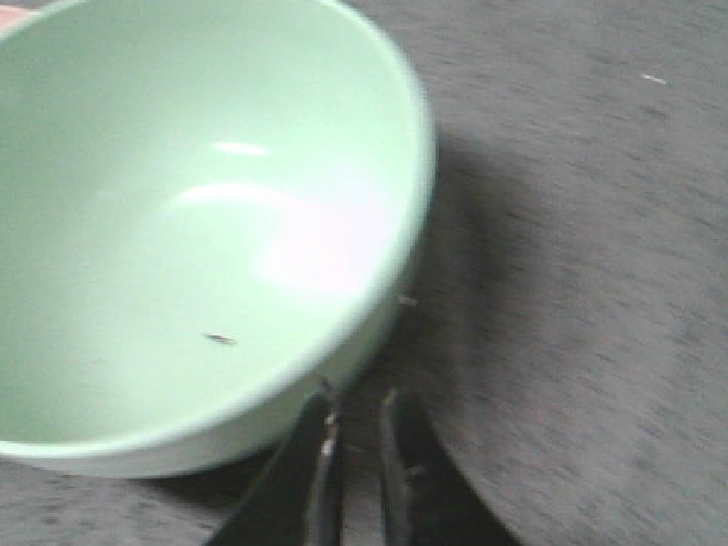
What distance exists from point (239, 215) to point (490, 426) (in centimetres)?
13.9

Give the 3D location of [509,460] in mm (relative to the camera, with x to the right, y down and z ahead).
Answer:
(51, 65, 264)

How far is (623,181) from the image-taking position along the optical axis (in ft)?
1.063

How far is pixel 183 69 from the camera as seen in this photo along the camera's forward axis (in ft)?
1.017

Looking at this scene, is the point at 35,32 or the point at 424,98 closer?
the point at 35,32

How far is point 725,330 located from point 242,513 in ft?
0.806

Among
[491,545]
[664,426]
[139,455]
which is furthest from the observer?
[664,426]

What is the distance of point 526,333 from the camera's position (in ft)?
0.951

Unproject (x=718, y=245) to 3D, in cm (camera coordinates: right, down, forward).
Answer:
(14.1, -1.1, 30.0)

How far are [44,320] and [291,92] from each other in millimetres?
133

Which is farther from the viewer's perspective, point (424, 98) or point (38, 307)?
point (424, 98)

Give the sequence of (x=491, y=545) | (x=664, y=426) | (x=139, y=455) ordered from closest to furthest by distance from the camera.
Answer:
(x=491, y=545), (x=139, y=455), (x=664, y=426)

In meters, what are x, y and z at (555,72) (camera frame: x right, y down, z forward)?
(0.095, -0.099, 0.367)

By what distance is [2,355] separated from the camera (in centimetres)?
27.0

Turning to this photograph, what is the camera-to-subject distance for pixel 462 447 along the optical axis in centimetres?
26.8

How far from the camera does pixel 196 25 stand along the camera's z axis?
0.976 feet

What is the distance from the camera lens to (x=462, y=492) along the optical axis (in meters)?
0.084

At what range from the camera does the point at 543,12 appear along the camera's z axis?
1.292 ft

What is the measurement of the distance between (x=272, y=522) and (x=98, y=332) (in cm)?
23.8

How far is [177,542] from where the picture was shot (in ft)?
0.865

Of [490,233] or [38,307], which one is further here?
[490,233]

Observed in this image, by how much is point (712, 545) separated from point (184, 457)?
0.542 ft

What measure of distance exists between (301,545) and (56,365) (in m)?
0.233
